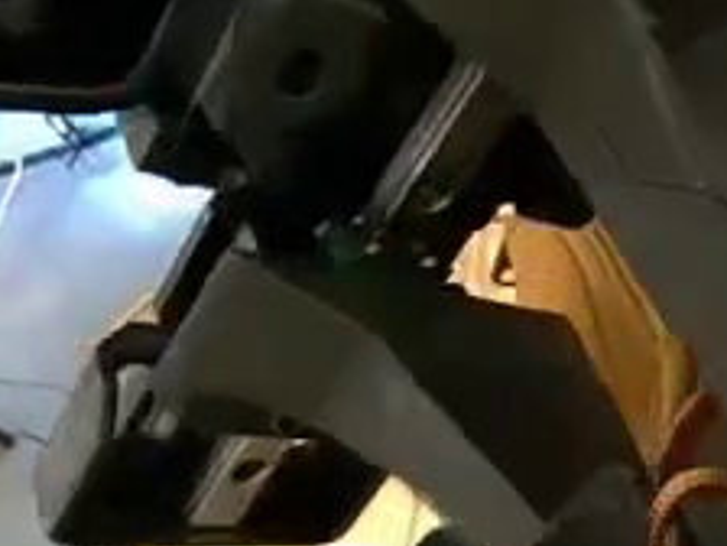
The spot at pixel column 24, row 443 appears at a camera distance of 8.6ft.
As the crow flies, the spot at pixel column 24, row 443 to the spot at pixel column 673, row 258 is 8.8ft.
Looking through the camera, the spot at pixel column 1, row 446 is about 8.8ft away.
The direct distance between the spot at pixel column 21, row 424 and the spot at pixel column 241, row 258 works out to 8.7ft.
Measured from the camera, the spot at pixel column 21, row 424 is 8.8ft away.
The spot at pixel column 105, row 173 lies at roughly 11.1ft from the camera.
For the spot at pixel column 241, row 258 versus the spot at pixel column 673, row 258, closer to the camera is the spot at pixel column 673, row 258.
The spot at pixel column 507, row 394 has a depth from the camera of 0.5ft.
